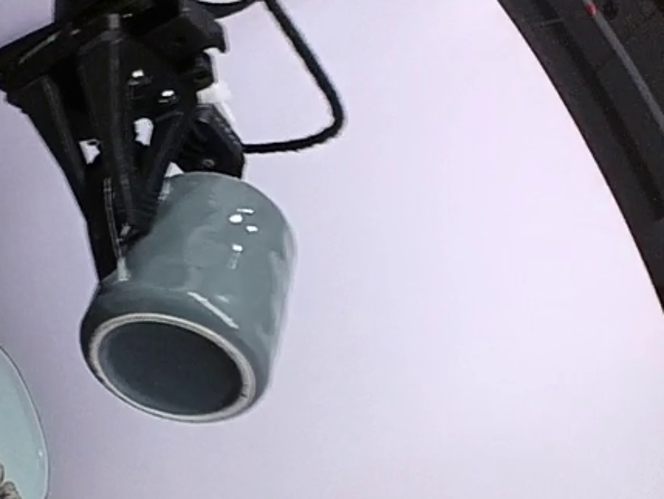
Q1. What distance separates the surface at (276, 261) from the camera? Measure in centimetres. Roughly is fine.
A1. Measured from the camera, the surface at (276, 261) is 22 cm away.

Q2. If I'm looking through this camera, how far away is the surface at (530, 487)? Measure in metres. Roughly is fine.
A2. The surface at (530, 487) lies at roughly 0.65 m from the camera.

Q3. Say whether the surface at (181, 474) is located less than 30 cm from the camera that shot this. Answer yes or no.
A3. no

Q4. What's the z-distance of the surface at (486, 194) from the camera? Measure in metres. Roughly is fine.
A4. Along the camera's viewing axis, the surface at (486, 194) is 0.75 m out.

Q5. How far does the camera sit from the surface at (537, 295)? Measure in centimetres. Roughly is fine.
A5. Along the camera's viewing axis, the surface at (537, 295) is 72 cm out.

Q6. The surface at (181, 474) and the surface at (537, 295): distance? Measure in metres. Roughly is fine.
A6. From the surface at (181, 474) to the surface at (537, 295) it is 0.54 m.

